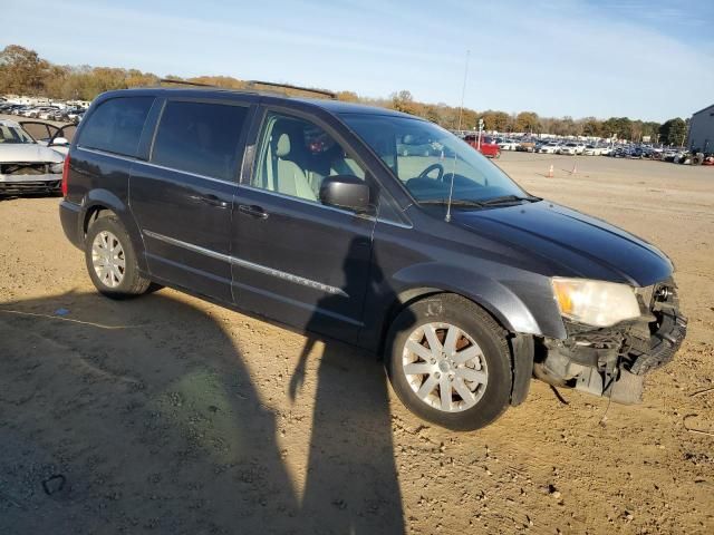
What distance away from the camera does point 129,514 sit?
7.82 feet

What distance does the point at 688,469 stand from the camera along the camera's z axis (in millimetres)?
3016

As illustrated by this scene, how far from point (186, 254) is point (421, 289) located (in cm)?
202

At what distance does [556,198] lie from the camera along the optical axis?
14922 mm

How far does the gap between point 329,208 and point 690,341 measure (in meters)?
3.52

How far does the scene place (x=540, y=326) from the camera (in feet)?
9.45

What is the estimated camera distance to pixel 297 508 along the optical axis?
250 cm

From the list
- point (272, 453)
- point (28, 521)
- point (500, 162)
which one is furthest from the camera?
point (500, 162)

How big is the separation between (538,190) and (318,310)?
15.5 meters

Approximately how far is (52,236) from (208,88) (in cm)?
408

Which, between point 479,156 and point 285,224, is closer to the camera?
point 285,224

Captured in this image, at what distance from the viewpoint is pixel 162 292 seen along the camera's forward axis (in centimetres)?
522

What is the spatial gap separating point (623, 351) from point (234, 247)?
265 cm

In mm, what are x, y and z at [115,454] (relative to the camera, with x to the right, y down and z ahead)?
(-1262, 977, 2785)

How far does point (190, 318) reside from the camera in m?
4.62

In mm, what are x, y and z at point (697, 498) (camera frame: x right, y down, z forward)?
(1774, 1205, 2773)

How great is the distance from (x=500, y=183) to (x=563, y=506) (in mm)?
2495

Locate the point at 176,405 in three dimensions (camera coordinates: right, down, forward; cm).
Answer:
(-111, 85, 328)

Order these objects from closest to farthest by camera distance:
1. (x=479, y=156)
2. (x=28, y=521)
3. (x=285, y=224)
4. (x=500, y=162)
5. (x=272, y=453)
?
1. (x=28, y=521)
2. (x=272, y=453)
3. (x=285, y=224)
4. (x=479, y=156)
5. (x=500, y=162)

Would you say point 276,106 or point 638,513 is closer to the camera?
point 638,513

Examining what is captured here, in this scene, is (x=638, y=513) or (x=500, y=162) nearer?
(x=638, y=513)

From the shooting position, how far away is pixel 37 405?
10.4ft

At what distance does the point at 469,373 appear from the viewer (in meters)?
3.10
